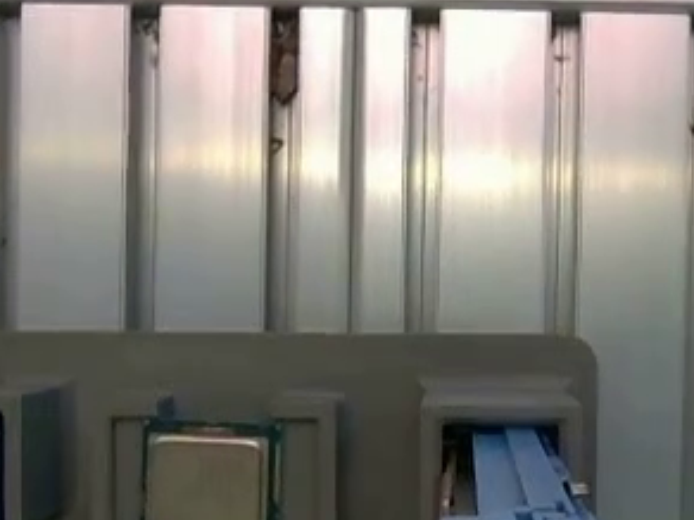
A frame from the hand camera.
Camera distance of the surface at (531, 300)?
It's about 26.2 cm away.
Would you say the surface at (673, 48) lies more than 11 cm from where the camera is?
yes
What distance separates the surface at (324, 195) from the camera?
The camera is 27.2 cm from the surface at (324, 195).
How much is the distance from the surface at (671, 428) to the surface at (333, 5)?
approx 15.4 cm
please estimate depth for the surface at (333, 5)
Estimated at 27.5 cm.
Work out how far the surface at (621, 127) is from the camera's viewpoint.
Looks like 26.1 cm.
